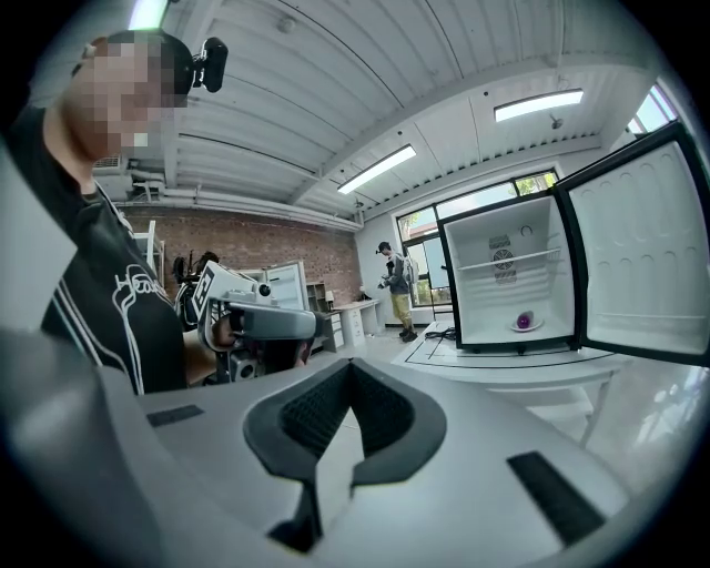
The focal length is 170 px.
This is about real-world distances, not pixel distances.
Find the distance between pixel (279, 211) and pixel (367, 341). Roughly is fine. Use a full sentence. The Euclidean distance from pixel (279, 211) to pixel (367, 341) measures 2.9 m.
How far is pixel (335, 290) from where the picture was taken? Roughly is fine. Use a full sentence. By my estimate, pixel (335, 290) is 3.6 m from the camera.
What distance is pixel (470, 191) from the camera at? Roughly is fine. Use a full sentence. From the viewpoint of this photo, pixel (470, 191) is 2.8 m away.
What's the camera's distance to pixel (336, 204)? Roughly is fine. Use a full sentence. The distance between the camera and pixel (336, 204) comes out to 3.4 m.
What's the range from the camera to pixel (479, 172)? Roughly is fine. Use a full sentence. Pixel (479, 172) is at a depth of 2.3 m.
